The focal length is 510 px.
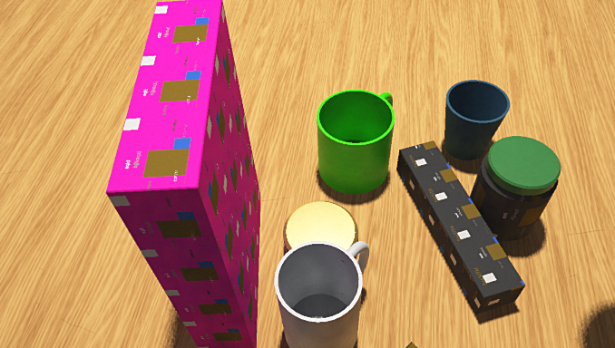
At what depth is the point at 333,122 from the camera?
2.151ft

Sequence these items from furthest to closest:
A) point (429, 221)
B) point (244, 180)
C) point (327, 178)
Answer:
point (327, 178), point (429, 221), point (244, 180)

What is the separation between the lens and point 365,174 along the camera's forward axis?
0.613 meters

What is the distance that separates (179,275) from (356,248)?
17.7 centimetres

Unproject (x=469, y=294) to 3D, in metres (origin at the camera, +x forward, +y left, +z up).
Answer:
(0.544, -0.169, -0.127)

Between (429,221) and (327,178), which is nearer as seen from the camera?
(429,221)

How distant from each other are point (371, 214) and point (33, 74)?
1.974 feet

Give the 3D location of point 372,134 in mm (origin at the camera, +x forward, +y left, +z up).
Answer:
(672, -85, 52)

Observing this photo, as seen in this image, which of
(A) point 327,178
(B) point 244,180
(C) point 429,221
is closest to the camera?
(B) point 244,180

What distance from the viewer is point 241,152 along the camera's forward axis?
1.609 feet

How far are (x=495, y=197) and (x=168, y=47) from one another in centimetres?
36.4

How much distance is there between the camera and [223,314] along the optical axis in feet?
1.462

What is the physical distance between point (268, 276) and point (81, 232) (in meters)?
0.245

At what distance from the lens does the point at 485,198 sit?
558 mm

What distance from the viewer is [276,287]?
44.9 centimetres

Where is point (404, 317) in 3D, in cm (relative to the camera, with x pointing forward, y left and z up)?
(54.5, -10.2, -15.1)

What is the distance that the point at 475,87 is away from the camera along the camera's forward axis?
2.119 feet

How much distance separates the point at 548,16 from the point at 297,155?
49.9 centimetres

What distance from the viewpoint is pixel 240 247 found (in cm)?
45.5

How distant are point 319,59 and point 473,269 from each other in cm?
42.2

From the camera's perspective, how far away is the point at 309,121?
724mm
